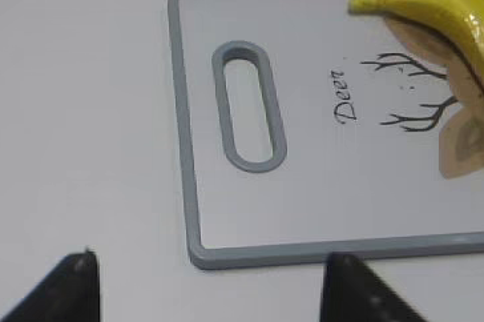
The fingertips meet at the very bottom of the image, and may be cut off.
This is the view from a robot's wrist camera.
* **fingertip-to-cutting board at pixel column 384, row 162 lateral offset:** 4.5 in right.
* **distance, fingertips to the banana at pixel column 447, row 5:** 15.6 in.
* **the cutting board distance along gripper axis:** 10.8 in.
